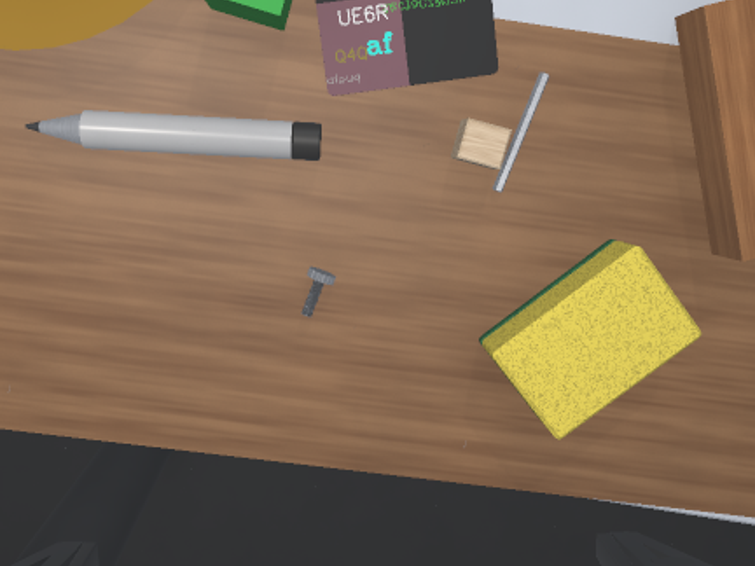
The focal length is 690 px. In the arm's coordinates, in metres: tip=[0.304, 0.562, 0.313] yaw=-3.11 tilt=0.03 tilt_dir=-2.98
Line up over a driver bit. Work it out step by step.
Driver bit: at (521, 131)
Going straight down, the gripper lands at: (326, 289)
Error right in the image: about 0.100 m
Error up in the image: about 0.079 m
Image right, in the arm's axes = (cos(yaw), sin(yaw)) = (cos(-3.11), sin(-3.11)) = (-1.000, -0.032)
Image up, in the arm's axes = (-sin(yaw), cos(yaw)) = (0.032, -1.000)
Move = error right * image right + error up * image up = 0.100 * (-1.000, -0.032) + 0.079 * (0.032, -1.000) = (-0.097, -0.082) m
Target = tip + move = (0.304, 0.562) + (-0.097, -0.082) = (0.207, 0.480) m
Length of the move = sqrt((-0.097)^2 + (-0.082)^2) = 0.127 m
Lined up already (within 0.02 m)? 0.127 >= 0.02, so no
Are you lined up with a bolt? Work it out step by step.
Bolt: at (315, 289)
Going straight down, the gripper lands at: (326, 289)
Error right in the image: about -0.006 m
Error up in the image: about 0.002 m
Image right, in the arm's axes = (cos(yaw), sin(yaw)) = (cos(-3.11), sin(-3.11)) = (-1.000, -0.032)
Image up, in the arm's axes = (-sin(yaw), cos(yaw)) = (0.032, -1.000)
Move = error right * image right + error up * image up = -0.006 * (-1.000, -0.032) + 0.002 * (0.032, -1.000) = (0.006, -0.002) m
Target = tip + move = (0.304, 0.562) + (0.006, -0.002) = (0.310, 0.560) m
Length of the move = sqrt(0.006^2 + (-0.002)^2) = 0.006 m
Lined up (within 0.02 m)? 0.006 < 0.02, so yes
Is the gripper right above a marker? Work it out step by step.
Marker: at (187, 135)
Going straight down, the gripper lands at: (326, 289)
Error right in the image: about -0.064 m
Error up in the image: about 0.080 m
Image right, in the arm's axes = (cos(yaw), sin(yaw)) = (cos(-3.11), sin(-3.11)) = (-1.000, -0.032)
Image up, in the arm's axes = (-sin(yaw), cos(yaw)) = (0.032, -1.000)
Move = error right * image right + error up * image up = -0.064 * (-1.000, -0.032) + 0.080 * (0.032, -1.000) = (0.067, -0.078) m
Target = tip + move = (0.304, 0.562) + (0.067, -0.078) = (0.371, 0.484) m
Length of the move = sqrt(0.067^2 + (-0.078)^2) = 0.103 m
Lined up (within 0.02 m)? 0.103 >= 0.02, so no
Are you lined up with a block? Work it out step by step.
Block: at (481, 144)
Going straight down, the gripper lands at: (326, 289)
Error right in the image: about 0.076 m
Error up in the image: about 0.073 m
Image right, in the arm's axes = (cos(yaw), sin(yaw)) = (cos(-3.11), sin(-3.11)) = (-1.000, -0.032)
Image up, in the arm's axes = (-sin(yaw), cos(yaw)) = (0.032, -1.000)
Move = error right * image right + error up * image up = 0.076 * (-1.000, -0.032) + 0.073 * (0.032, -1.000) = (-0.074, -0.075) m
Target = tip + move = (0.304, 0.562) + (-0.074, -0.075) = (0.230, 0.487) m
Length of the move = sqrt((-0.074)^2 + (-0.075)^2) = 0.105 m
Lined up (within 0.02 m)? 0.105 >= 0.02, so no
